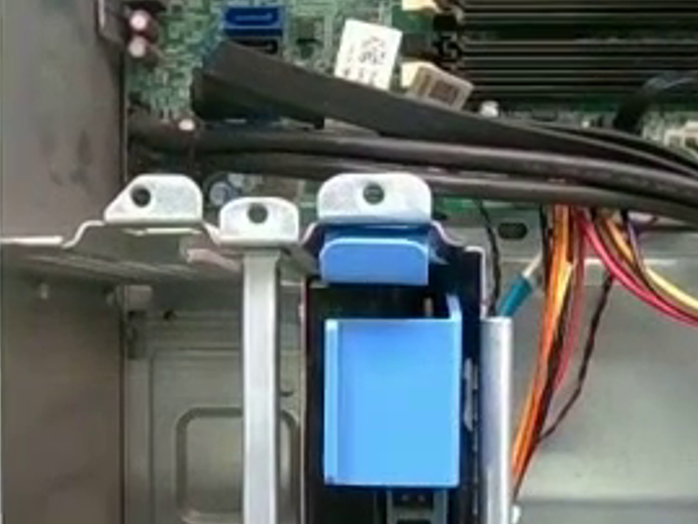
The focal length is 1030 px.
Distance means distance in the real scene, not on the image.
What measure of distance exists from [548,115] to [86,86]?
12.6 cm

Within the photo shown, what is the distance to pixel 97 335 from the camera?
285 mm

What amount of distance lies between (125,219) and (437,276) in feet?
0.162

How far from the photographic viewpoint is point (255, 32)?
0.992 feet

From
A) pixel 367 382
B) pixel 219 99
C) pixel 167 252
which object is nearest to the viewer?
pixel 367 382

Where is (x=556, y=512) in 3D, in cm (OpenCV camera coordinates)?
(6.3, 7.7, 30.7)

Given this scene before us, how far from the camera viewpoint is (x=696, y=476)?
1.005ft

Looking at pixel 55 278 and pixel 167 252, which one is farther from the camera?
pixel 55 278

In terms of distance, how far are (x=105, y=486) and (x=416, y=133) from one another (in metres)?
0.136

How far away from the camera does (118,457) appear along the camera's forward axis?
0.988ft

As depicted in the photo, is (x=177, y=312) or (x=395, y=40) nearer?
(x=395, y=40)

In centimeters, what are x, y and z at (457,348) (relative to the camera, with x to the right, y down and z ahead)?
(1.7, 1.4, 15.9)

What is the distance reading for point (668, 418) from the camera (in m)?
0.308

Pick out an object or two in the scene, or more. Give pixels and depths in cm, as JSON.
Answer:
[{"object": "metal drive cage", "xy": [159, 507], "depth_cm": 31.0}, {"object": "disk", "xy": [387, 390], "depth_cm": 15.7}]

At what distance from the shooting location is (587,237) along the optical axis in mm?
242

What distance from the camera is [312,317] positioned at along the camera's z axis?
16.2cm

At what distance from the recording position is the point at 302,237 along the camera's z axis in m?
0.161

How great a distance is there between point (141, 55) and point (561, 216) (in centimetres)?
13.2
